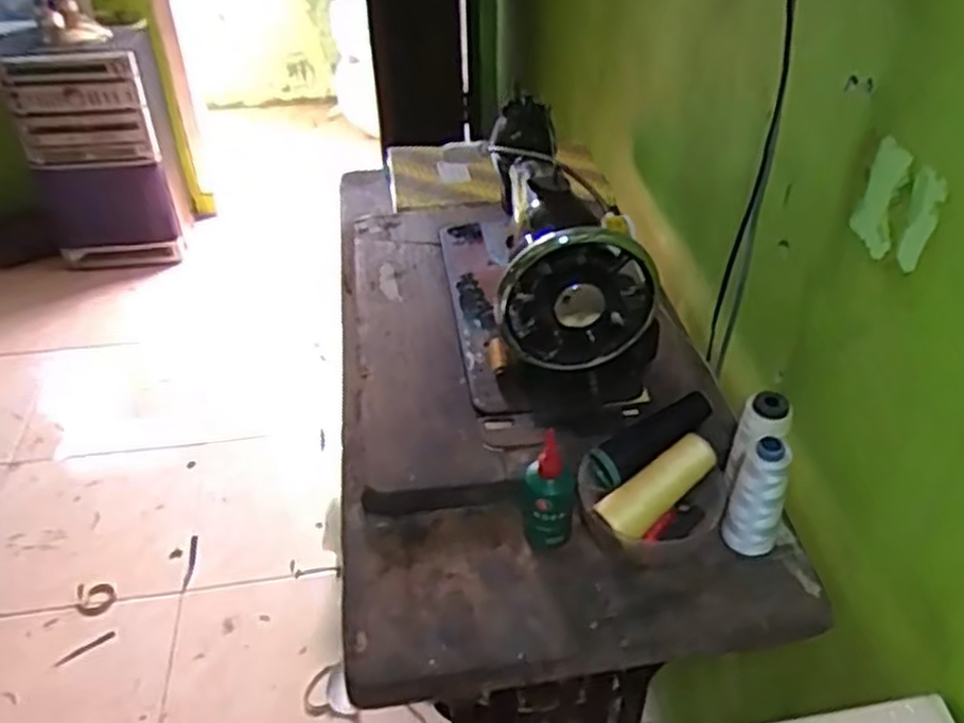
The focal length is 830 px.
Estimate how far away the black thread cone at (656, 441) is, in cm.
70.9
